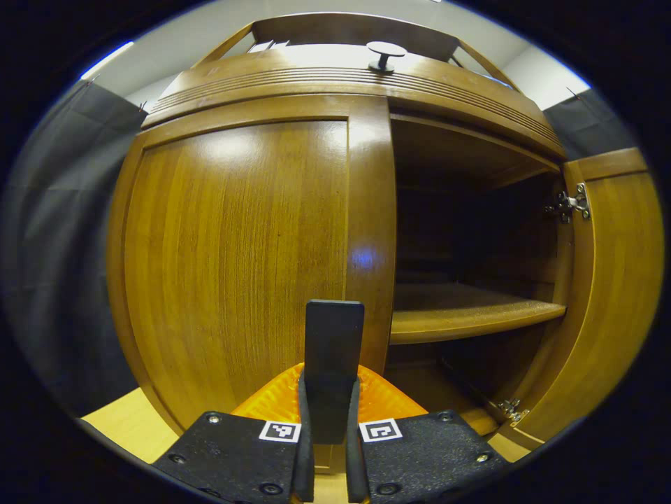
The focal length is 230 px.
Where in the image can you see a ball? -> can't see any ball
